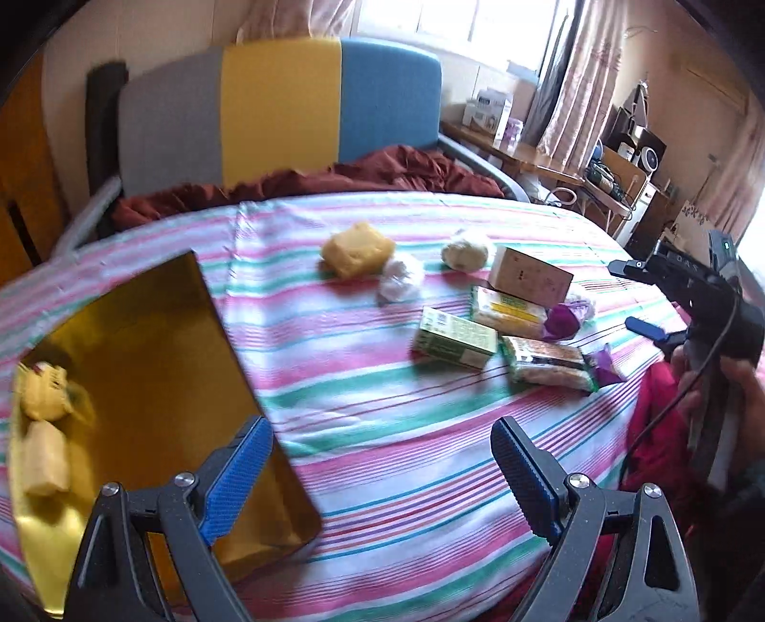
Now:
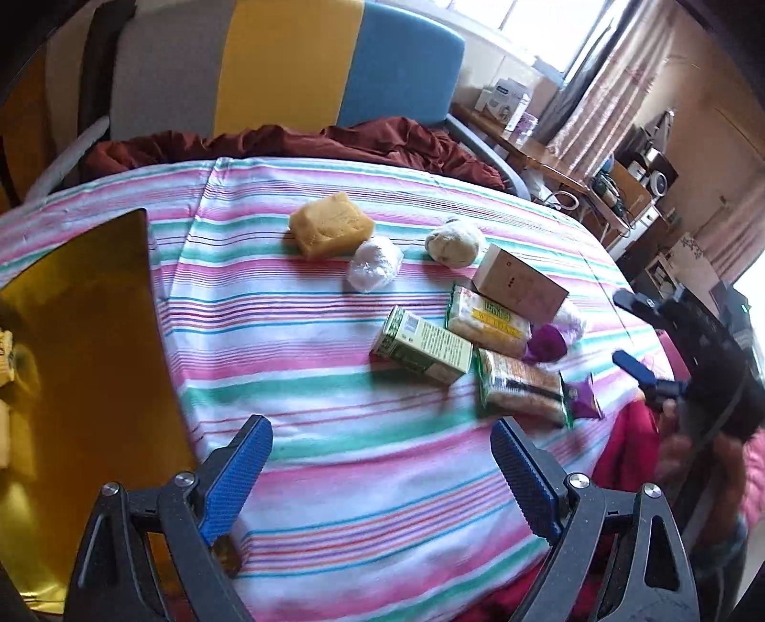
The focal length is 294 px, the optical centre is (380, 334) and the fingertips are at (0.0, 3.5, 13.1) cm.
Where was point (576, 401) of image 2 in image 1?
[597, 368]
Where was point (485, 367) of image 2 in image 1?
[510, 349]
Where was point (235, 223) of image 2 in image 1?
[273, 258]
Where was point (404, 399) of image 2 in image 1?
[444, 384]
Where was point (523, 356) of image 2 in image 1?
[542, 337]
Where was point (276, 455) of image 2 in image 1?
[341, 443]
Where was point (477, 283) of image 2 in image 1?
[492, 281]
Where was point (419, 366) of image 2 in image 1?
[453, 354]
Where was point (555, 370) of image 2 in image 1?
[574, 346]
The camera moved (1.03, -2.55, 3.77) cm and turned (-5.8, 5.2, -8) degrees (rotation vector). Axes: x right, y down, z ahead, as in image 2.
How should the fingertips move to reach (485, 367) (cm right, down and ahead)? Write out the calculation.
Same point in image 1: (510, 349)
Lens distortion: small
Without the rotation = (510, 349) rotated by (5.8, -5.2, 8) degrees = (478, 335)
Shift in y = 335 - 367 = -32 px
Pixels from centre = 335 - 334 = 1 px
Depth = (focal length * move down - pixels from centre * move ahead) / shift = (294 * (-2.55) - 1 * 3.77) / (-32) = (-749.7 - 3.77) / (-32) = -753.47 / (-32) = 23.5 cm
Right of the camera ≈ 8.8 cm
Down from the camera ≈ 2.8 cm
Offset = (right, down, depth) - fingertips = (8.8, 2.8, 23.5) - (0.0, 3.5, 13.1) = (8.8, -0.7, 10.4) cm
Between the fingers? no
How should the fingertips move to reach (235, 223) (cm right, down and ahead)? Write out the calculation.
Same point in image 1: (273, 258)
Lens distortion: too large to triangulate
Depth ≈ 26.7 cm
Right of the camera ≈ -15.3 cm
Down from the camera ≈ -11.7 cm
Offset = (right, down, depth) - fingertips = (-15.3, -11.7, 26.7) - (0.0, 3.5, 13.1) = (-15.3, -15.2, 13.6) cm
Between the fingers? no
